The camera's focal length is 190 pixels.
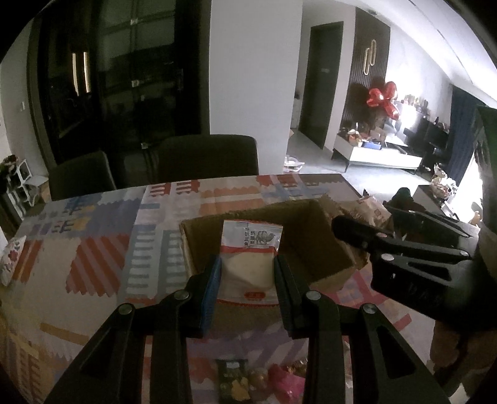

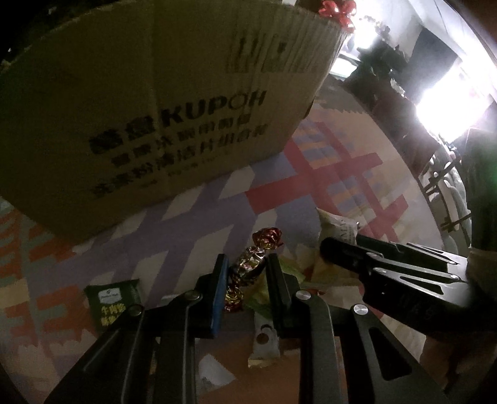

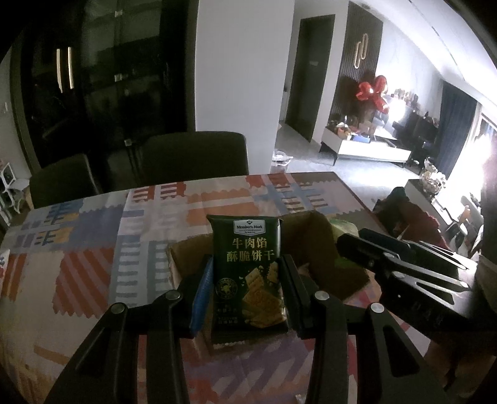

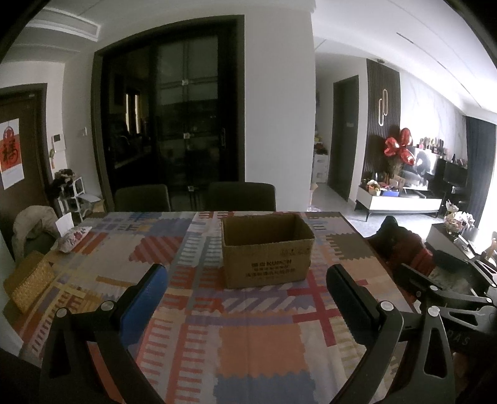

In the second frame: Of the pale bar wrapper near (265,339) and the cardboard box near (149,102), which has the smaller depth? the cardboard box
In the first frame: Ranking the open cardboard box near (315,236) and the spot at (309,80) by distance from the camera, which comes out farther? the spot at (309,80)
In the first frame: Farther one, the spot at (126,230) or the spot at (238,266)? the spot at (126,230)
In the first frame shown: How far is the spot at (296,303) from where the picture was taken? ~7.1 cm
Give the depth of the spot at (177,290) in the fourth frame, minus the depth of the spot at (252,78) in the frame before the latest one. -59.9 cm
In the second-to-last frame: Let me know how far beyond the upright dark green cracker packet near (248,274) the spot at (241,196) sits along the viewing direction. ~43.2 cm
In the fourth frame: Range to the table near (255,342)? ~33.9 cm
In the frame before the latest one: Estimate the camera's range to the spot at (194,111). ~111.7 cm
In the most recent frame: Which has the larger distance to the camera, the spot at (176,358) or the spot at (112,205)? the spot at (112,205)
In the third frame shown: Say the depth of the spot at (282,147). ~253.4 cm
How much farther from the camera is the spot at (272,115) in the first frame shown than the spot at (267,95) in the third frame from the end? 118.7 cm
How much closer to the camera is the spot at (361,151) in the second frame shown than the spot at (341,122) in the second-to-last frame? 181.1 cm
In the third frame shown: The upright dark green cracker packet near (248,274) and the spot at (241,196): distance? ~43.7 cm
